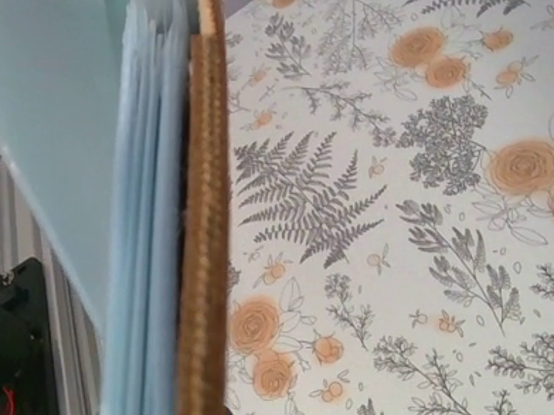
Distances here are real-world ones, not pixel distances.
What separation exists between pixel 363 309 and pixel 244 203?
0.14 m

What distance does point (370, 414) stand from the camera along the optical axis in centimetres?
35.1

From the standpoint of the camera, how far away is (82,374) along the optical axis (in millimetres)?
453

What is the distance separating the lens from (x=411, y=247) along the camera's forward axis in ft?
1.32

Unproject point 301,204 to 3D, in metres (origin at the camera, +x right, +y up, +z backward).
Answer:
(0.015, 0.002, -0.460)

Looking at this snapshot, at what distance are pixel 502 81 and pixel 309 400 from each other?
0.822 ft

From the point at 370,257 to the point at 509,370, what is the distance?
10.7 centimetres

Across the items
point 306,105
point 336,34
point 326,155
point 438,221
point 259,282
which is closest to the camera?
point 438,221

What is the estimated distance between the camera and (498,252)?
378mm

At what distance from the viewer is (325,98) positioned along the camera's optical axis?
20.18 inches

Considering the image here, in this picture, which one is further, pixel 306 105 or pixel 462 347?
pixel 306 105

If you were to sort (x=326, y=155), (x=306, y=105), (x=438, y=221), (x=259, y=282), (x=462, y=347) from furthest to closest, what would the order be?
1. (x=306, y=105)
2. (x=326, y=155)
3. (x=259, y=282)
4. (x=438, y=221)
5. (x=462, y=347)

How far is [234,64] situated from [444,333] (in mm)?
340

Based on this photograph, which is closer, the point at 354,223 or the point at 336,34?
the point at 354,223

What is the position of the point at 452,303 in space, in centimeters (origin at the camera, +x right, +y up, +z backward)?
(9.7, -5.5, -37.0)

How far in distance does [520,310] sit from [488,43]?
21.1 cm

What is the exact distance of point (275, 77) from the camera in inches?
21.91

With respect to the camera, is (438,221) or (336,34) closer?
(438,221)

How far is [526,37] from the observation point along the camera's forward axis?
46.0 centimetres

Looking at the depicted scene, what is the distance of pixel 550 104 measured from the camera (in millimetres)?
421

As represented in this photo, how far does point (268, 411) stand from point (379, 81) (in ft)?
0.87

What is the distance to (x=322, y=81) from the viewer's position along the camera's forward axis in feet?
1.73

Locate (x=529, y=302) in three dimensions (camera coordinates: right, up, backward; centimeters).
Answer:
(13.2, -5.1, -35.4)
